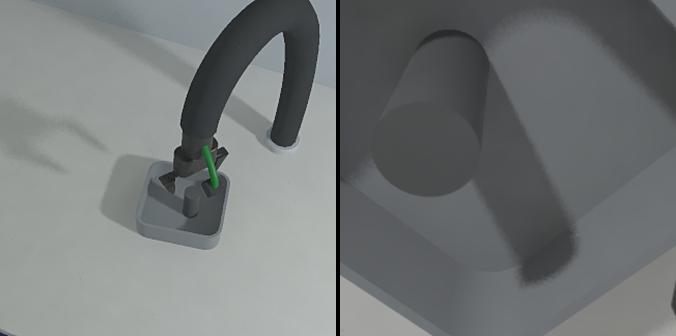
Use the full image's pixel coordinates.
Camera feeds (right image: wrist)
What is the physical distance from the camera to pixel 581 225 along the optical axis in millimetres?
272

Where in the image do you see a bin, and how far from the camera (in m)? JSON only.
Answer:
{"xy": [562, 100], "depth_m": 0.239}

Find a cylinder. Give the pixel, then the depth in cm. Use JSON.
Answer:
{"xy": [435, 117], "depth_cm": 15.7}

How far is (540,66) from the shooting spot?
9.06 inches

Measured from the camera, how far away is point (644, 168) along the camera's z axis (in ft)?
0.851

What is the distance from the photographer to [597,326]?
0.324 meters

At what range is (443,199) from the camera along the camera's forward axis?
27.0 centimetres

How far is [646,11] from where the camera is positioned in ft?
0.711
